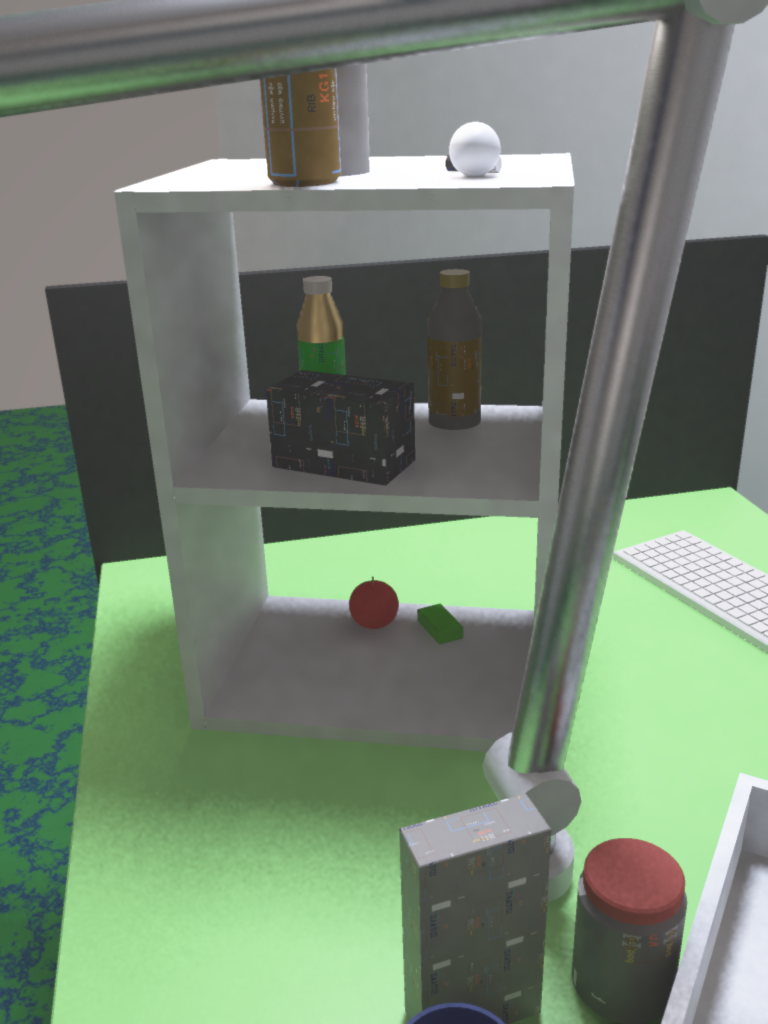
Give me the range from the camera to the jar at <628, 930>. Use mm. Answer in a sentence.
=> From the lens, the jar at <628, 930> is about 665 millimeters away.
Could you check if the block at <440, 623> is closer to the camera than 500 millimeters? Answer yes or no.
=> no
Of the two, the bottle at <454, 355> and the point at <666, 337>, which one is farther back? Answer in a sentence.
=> Comparing the point at <666, 337> and the bottle at <454, 355>, the more distant object is the point at <666, 337>.
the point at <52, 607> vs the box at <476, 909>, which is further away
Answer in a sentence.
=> Between the box at <476, 909> and the point at <52, 607>, the one that lies farther from the camera is the point at <52, 607>.
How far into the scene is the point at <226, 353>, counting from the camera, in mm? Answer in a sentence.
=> The depth of the point at <226, 353> is 1051 millimeters.
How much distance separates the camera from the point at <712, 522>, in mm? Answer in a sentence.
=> The camera is separated from the point at <712, 522> by 1447 millimeters.
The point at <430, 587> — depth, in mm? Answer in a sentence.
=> The distance from the camera to the point at <430, 587> is 1296 millimeters.
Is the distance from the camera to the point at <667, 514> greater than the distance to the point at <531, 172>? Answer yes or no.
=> yes
